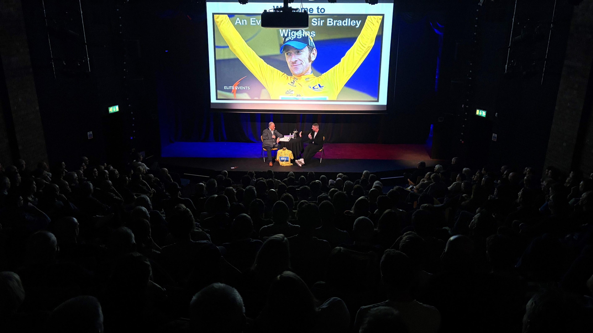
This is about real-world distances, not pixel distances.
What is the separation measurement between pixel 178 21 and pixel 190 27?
1.10 feet

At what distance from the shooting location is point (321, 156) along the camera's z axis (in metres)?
9.92

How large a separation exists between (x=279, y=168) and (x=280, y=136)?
973 millimetres

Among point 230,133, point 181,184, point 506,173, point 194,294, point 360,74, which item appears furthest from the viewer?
point 230,133

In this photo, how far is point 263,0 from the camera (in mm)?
9484

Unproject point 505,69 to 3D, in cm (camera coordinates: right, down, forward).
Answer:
(414, -193, 781)

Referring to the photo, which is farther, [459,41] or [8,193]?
[459,41]

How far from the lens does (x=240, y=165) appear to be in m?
9.38

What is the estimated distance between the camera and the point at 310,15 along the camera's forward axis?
9633 millimetres

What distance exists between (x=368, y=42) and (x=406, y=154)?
3.09 m

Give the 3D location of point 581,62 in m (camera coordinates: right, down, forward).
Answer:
(4.63, -1.69, 6.41)

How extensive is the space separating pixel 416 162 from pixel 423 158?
22.2 inches

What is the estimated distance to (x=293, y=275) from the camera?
1631 mm

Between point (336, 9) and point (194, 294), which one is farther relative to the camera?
point (336, 9)

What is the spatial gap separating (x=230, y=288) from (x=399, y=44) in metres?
10.2

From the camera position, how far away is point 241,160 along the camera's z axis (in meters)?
9.77

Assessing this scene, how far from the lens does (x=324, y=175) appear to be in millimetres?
6426

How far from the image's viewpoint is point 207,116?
1181 cm

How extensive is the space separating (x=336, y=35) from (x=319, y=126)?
268 centimetres

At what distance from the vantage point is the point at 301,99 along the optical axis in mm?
10211

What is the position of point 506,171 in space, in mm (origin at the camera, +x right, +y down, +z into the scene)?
(3210, 77, 6023)

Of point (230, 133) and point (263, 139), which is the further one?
point (230, 133)

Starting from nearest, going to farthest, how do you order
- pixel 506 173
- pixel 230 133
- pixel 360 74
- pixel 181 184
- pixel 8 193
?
pixel 8 193
pixel 506 173
pixel 181 184
pixel 360 74
pixel 230 133
